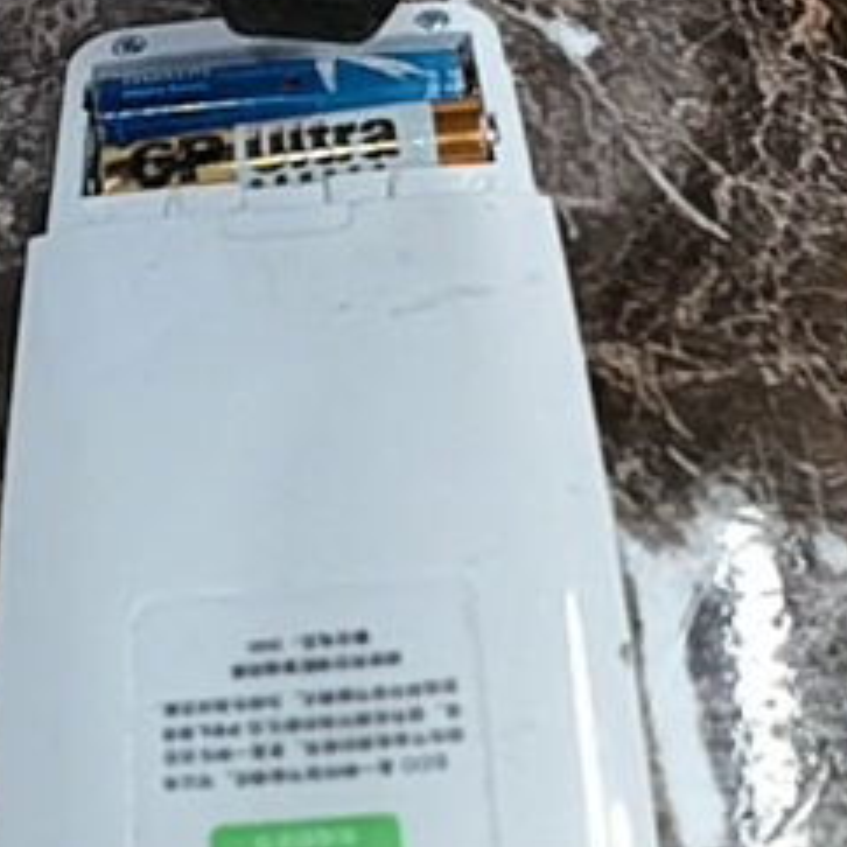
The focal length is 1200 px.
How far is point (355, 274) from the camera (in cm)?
11.4
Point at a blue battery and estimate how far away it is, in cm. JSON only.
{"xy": [148, 103], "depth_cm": 13.0}
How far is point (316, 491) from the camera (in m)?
0.104
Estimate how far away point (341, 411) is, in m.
0.107
